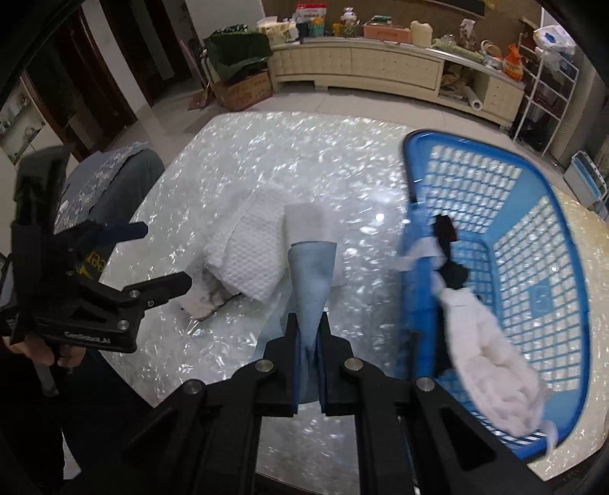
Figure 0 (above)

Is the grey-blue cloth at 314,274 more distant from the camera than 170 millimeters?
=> no
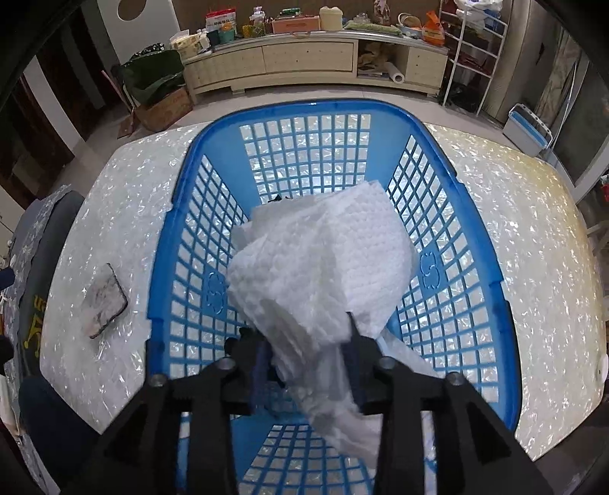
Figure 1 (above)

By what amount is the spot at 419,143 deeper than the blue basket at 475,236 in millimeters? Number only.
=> 41
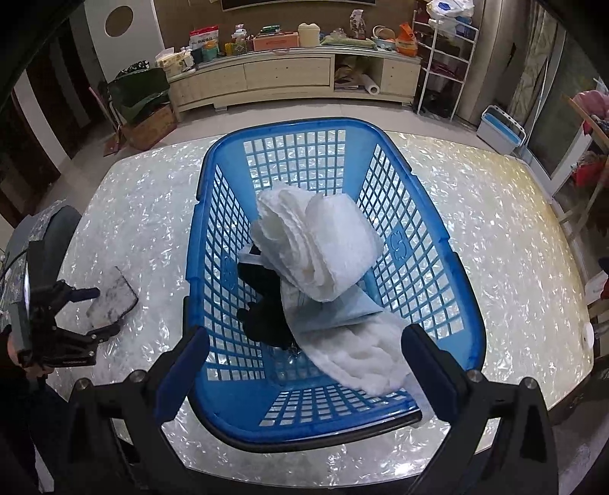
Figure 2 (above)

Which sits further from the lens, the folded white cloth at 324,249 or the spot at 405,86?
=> spot at 405,86
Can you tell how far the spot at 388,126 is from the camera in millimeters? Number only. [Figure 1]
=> 166
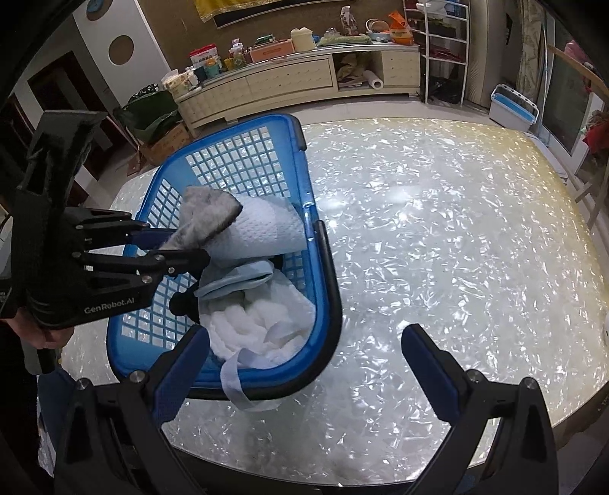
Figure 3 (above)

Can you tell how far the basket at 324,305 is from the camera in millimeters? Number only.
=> 116
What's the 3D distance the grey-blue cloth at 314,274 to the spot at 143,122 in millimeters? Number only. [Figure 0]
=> 2814
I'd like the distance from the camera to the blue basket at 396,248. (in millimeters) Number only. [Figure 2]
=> 214
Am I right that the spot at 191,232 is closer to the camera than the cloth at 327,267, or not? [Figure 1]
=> no
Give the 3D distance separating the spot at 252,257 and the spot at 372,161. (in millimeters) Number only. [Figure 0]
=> 232
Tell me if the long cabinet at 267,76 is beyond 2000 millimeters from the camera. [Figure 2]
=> no
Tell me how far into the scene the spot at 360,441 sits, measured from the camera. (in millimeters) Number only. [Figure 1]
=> 99
